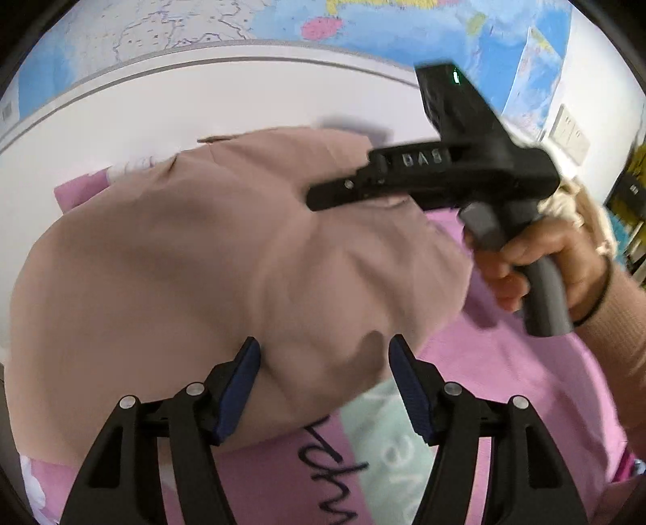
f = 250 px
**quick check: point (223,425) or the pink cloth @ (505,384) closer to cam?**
Point (223,425).

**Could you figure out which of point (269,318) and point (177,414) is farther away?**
Point (269,318).

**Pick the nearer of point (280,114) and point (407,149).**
Point (407,149).

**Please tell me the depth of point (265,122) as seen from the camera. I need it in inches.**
~8.1in.

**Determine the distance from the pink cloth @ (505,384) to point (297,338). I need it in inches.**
~6.6in.

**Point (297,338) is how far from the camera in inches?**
~4.8in.

